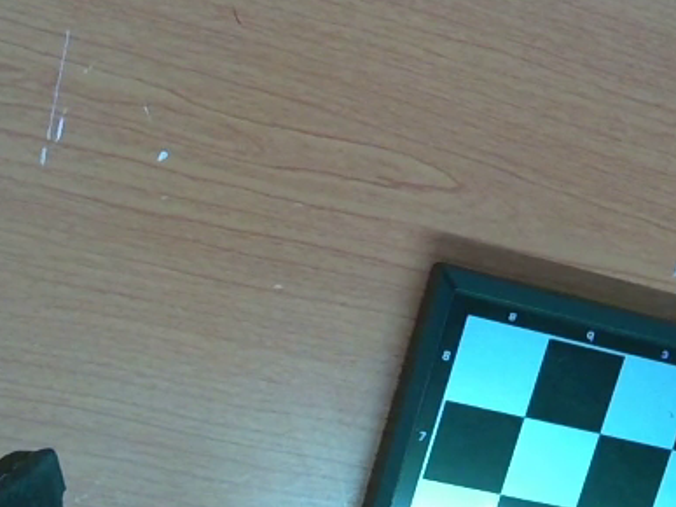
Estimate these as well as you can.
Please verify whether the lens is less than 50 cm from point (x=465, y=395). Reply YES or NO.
YES

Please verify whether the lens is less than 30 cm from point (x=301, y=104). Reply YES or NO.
YES

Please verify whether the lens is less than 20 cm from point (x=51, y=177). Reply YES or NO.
NO

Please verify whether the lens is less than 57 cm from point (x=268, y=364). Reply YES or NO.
YES

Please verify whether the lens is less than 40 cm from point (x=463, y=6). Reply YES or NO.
YES

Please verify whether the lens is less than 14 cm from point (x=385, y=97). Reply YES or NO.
NO

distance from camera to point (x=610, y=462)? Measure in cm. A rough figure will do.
26

